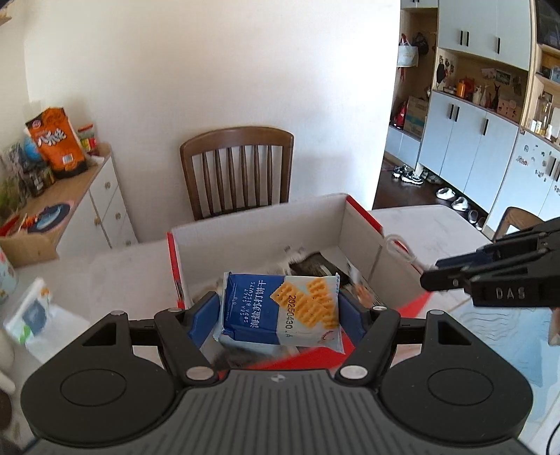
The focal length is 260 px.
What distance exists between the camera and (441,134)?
1996 millimetres

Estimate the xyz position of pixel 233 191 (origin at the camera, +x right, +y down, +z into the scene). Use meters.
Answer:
(-0.185, -0.180, 1.122)

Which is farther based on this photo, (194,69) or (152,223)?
(152,223)

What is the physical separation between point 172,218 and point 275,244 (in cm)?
87.1

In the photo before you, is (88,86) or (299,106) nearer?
(88,86)

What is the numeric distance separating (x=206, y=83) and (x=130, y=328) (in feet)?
3.219

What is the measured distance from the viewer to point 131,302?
1.161 feet

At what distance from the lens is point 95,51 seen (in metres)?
0.600

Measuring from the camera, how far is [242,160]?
105.8 cm

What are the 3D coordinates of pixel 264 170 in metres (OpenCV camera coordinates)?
(-0.050, -0.264, 1.097)

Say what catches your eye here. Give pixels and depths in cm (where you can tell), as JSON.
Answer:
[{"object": "blue soda biscuit packet", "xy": [280, 310], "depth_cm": 13.8}, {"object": "tissue pack", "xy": [32, 315]}, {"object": "wooden chair", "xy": [238, 172], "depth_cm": 108.4}, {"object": "red cardboard box", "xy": [259, 224], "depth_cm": 37.5}]

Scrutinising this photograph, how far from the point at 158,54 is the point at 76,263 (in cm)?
76.3

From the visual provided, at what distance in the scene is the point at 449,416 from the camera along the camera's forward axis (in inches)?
1.46

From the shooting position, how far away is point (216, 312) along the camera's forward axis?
0.428 ft

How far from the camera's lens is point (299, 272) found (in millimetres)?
350

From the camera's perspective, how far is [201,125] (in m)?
0.932

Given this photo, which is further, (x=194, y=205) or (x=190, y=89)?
(x=194, y=205)

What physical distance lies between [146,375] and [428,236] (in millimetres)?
577
